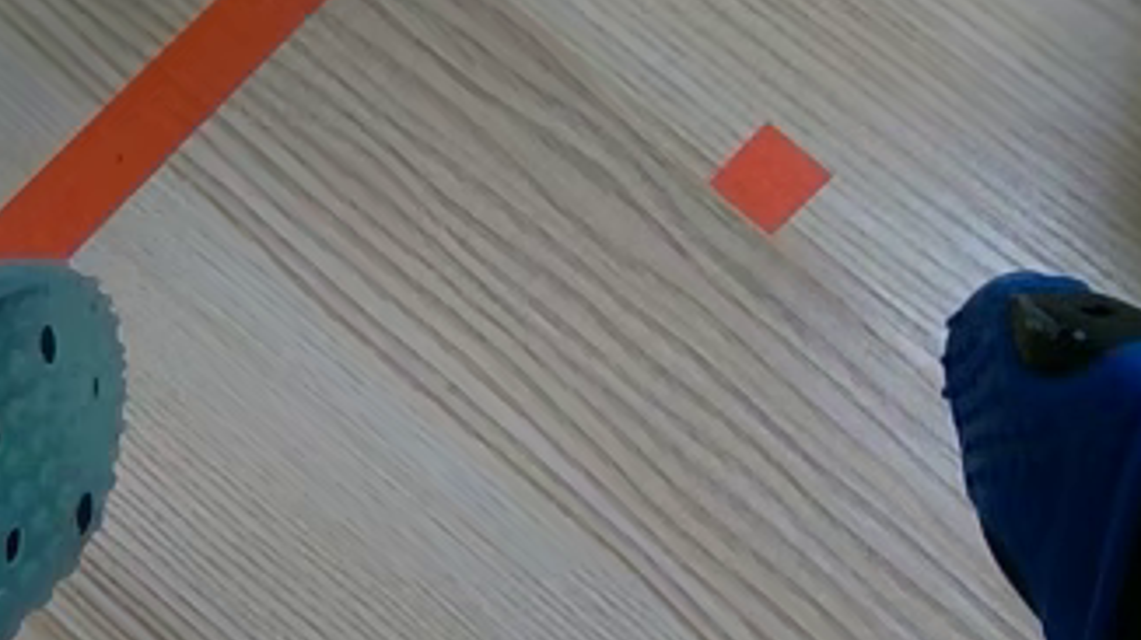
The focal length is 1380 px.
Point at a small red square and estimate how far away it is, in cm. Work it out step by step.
Position in the image: (768, 180)
Opposite edges: (738, 209), (800, 148)
Size in pixels = √((800 − 738)² + (209 − 148)²) = 87 px
Real size ≈ 2.1 cm
Depth = focal length × real size ÷ size in pixels = 1380 × 2.1 ÷ 87 = 33.3 cm
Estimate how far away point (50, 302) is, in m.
0.112
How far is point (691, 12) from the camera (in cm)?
32.6
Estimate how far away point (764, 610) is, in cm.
29.0
